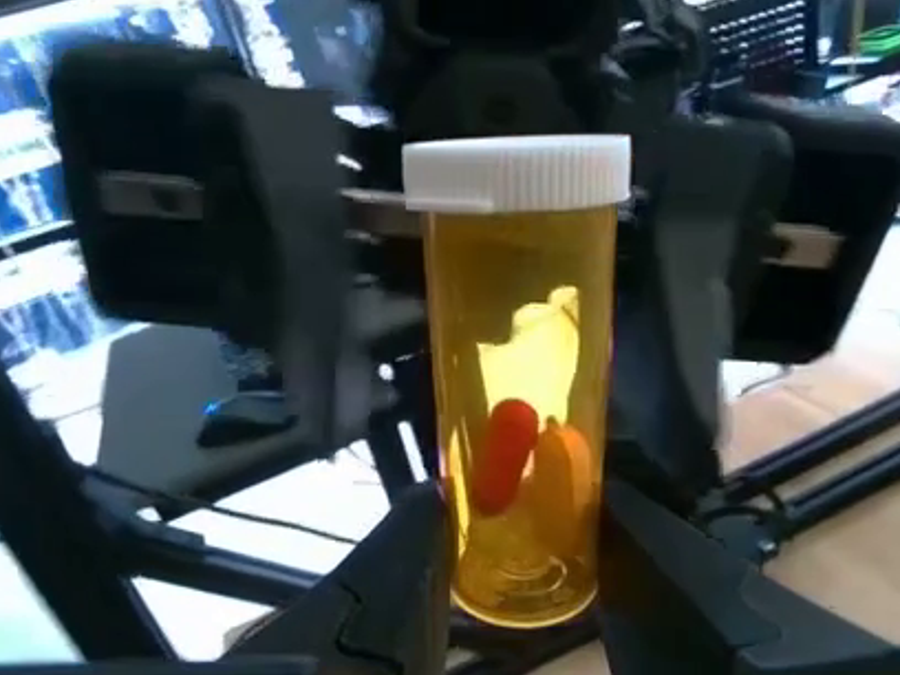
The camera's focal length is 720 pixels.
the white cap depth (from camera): 0.08m.
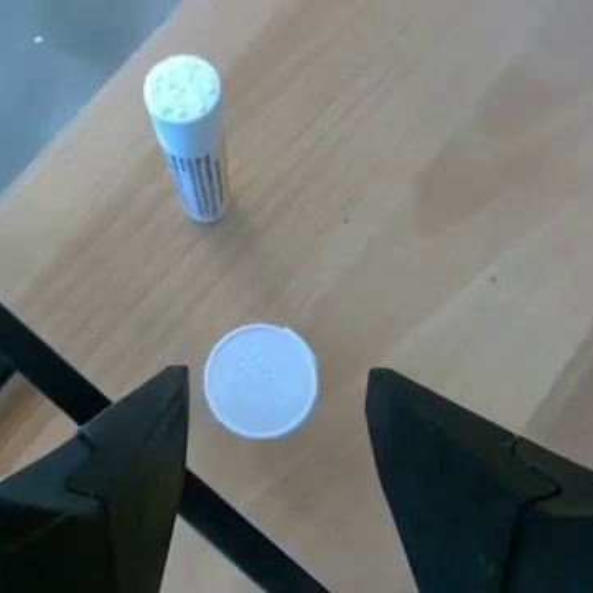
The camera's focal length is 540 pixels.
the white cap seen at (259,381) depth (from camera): 0.12m.
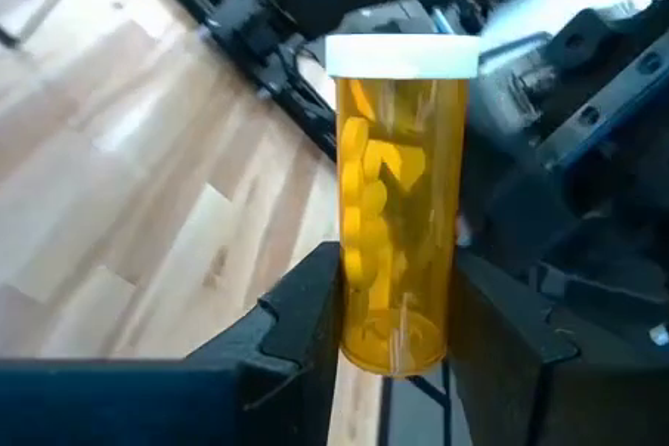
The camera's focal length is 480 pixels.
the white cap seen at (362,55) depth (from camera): 0.09m.
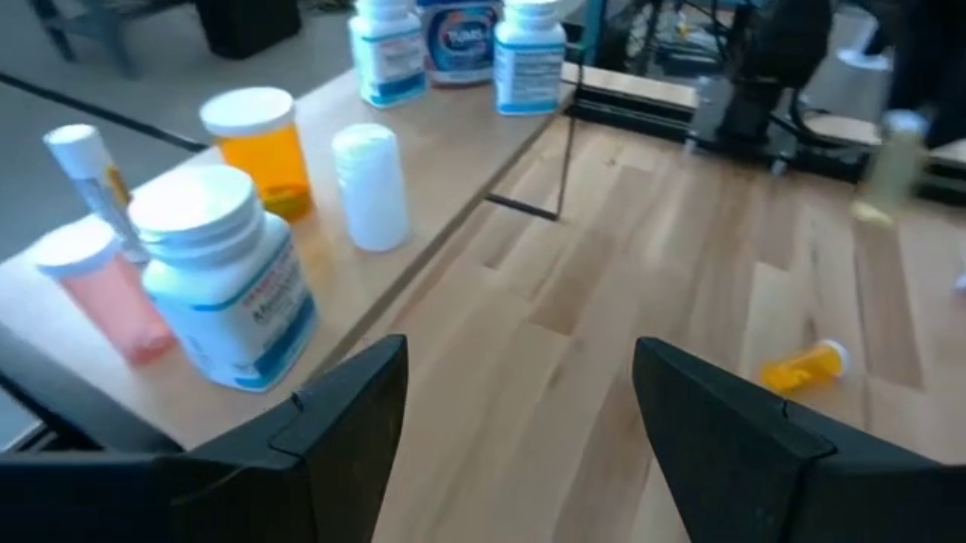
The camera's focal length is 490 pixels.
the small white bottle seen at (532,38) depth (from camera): 0.35m.
